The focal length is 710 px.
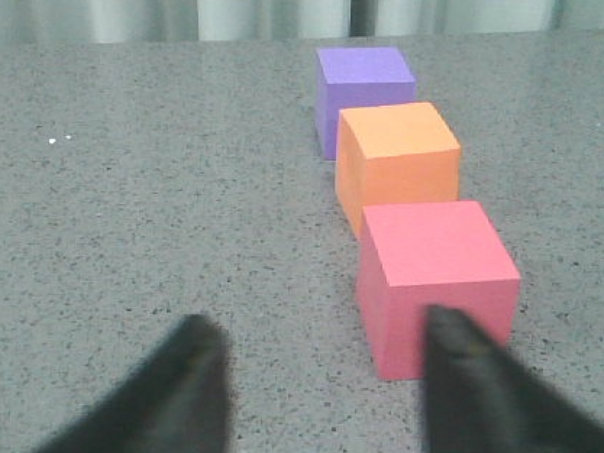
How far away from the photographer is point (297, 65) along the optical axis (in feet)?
2.053

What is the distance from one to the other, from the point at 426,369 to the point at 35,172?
419 mm

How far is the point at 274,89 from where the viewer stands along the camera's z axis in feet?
1.929

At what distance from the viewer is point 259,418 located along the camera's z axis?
0.321 m

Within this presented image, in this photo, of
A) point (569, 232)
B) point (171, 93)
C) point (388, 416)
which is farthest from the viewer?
point (171, 93)

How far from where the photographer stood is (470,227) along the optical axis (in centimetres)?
33.6

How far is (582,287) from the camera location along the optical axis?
0.395m

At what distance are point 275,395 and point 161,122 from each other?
0.907 feet

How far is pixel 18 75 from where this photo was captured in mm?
597

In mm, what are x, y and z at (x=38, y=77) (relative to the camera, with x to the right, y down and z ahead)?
(-219, -124, 595)

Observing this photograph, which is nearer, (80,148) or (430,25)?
(80,148)

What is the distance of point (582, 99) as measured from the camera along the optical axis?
0.584m

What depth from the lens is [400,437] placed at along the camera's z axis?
0.314 metres

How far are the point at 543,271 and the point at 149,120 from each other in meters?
0.306

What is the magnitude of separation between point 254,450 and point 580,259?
224mm

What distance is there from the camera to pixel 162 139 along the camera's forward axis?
1.696 ft

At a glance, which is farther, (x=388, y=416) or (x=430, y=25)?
(x=430, y=25)

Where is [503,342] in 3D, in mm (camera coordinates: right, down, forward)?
(94, 54, 334)

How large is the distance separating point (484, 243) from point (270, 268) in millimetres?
129

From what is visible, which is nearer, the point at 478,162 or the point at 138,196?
the point at 138,196

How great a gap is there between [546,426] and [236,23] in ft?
2.097

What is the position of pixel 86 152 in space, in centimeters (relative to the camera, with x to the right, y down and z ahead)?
(-15.1, -5.2, 50.0)

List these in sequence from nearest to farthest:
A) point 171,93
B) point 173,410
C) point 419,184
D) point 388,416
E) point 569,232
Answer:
point 173,410, point 388,416, point 419,184, point 569,232, point 171,93
